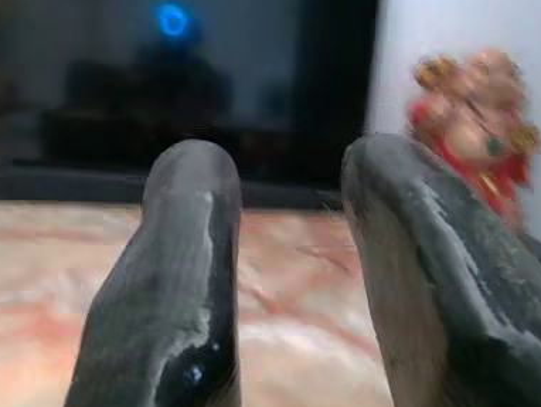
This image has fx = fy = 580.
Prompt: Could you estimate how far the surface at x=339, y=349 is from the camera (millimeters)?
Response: 450

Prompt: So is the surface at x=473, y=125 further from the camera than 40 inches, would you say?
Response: yes

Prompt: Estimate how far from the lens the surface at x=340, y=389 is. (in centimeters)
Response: 39.7

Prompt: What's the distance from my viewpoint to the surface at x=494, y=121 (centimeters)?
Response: 133.4

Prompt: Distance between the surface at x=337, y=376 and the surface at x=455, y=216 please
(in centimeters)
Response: 36.2

